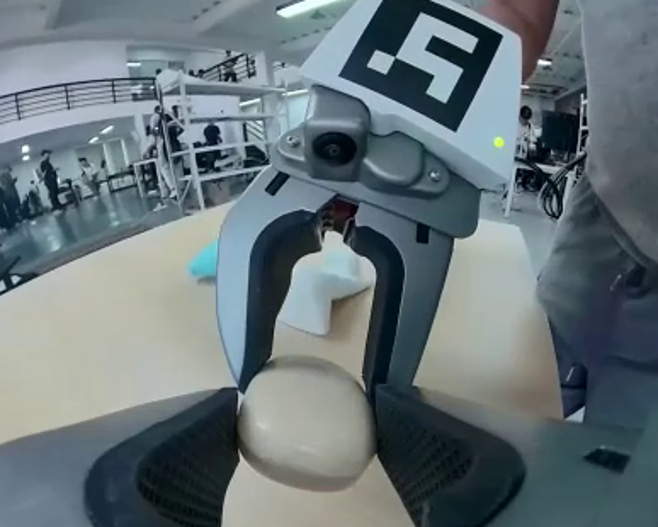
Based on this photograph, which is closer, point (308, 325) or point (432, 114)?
point (432, 114)

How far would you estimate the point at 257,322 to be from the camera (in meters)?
0.128

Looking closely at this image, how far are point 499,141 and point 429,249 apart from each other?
0.060m

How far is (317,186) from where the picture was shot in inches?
5.00

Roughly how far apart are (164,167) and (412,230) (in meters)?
4.136

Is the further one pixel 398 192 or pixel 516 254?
pixel 516 254

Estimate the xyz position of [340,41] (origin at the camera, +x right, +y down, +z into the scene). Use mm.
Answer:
(8, -104, 99)

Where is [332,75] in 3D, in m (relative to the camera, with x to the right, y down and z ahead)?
(0.003, -0.084, 0.101)

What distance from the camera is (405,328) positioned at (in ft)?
0.408

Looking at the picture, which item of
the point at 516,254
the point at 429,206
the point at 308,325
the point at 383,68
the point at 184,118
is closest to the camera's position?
the point at 383,68

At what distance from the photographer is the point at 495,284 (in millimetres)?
410

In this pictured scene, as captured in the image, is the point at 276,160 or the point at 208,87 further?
the point at 208,87

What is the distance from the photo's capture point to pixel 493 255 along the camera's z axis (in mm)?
499

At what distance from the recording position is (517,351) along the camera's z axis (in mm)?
279

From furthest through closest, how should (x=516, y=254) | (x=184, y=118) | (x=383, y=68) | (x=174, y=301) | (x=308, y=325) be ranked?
(x=184, y=118) → (x=516, y=254) → (x=174, y=301) → (x=308, y=325) → (x=383, y=68)

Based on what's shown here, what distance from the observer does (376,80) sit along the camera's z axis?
0.101 metres

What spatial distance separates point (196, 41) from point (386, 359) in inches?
186.60

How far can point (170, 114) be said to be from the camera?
267.0cm

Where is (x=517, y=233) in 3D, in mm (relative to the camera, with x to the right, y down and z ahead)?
(494, -77, 600)

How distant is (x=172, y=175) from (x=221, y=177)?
71.0cm

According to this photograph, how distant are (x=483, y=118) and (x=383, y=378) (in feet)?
0.439

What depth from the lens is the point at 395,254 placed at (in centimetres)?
12.9

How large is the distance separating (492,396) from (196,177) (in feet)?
11.437
